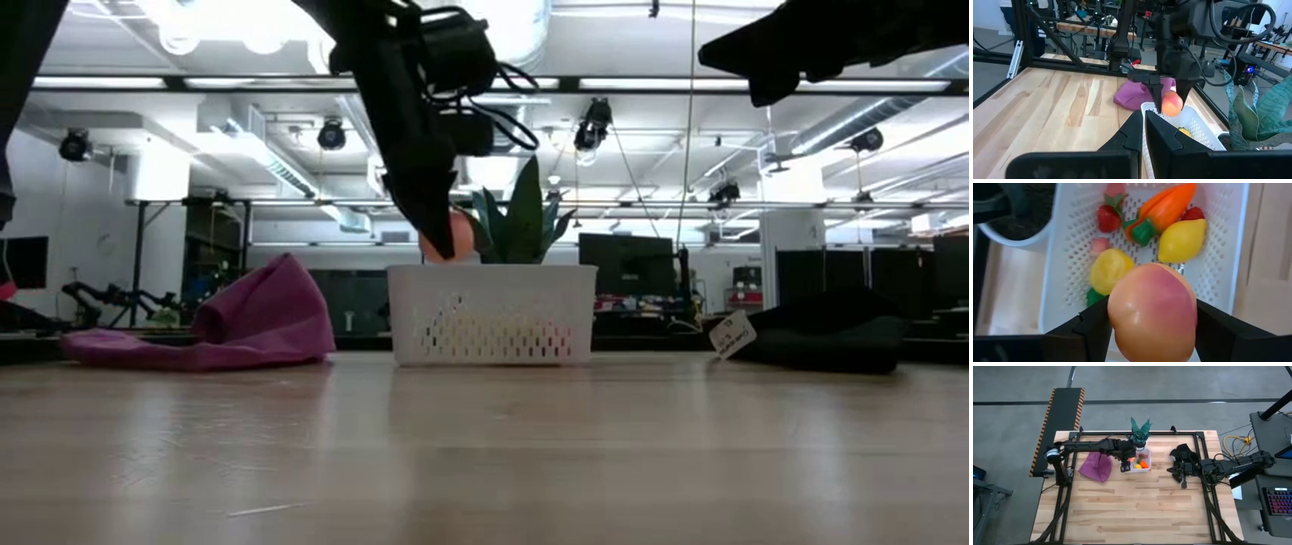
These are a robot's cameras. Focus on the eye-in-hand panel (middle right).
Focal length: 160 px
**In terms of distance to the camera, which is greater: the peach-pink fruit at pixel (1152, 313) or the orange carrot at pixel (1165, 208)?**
The orange carrot.

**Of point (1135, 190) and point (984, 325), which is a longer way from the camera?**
Point (984, 325).

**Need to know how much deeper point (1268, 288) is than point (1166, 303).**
13cm.

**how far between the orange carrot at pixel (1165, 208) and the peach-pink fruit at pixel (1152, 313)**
14cm.

